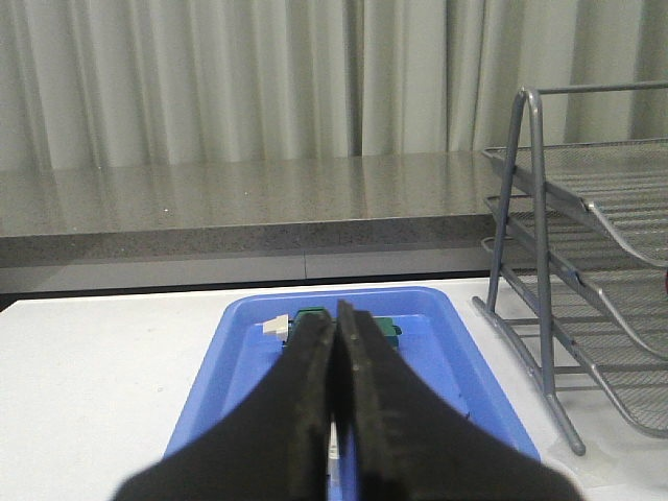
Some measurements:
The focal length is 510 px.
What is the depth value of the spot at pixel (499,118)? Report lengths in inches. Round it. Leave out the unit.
49
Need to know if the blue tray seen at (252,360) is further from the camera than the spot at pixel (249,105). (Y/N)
N
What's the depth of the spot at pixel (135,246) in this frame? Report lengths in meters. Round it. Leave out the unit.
0.72
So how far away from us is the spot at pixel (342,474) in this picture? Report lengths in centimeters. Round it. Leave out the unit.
9
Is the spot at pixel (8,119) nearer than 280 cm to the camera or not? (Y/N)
Y
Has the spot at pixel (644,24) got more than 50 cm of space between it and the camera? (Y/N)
Y
